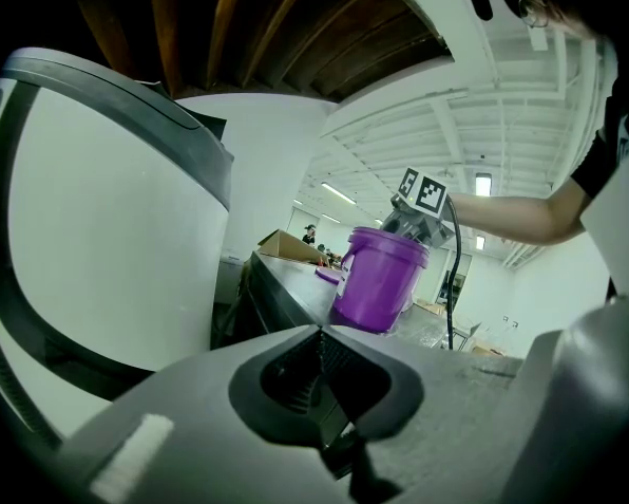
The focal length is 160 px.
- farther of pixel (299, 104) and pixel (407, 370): Pixel (299, 104)
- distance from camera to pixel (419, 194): 22.5 cm
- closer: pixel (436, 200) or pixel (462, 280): Pixel (436, 200)
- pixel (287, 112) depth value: 120.9 cm
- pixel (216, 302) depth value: 97.3 cm
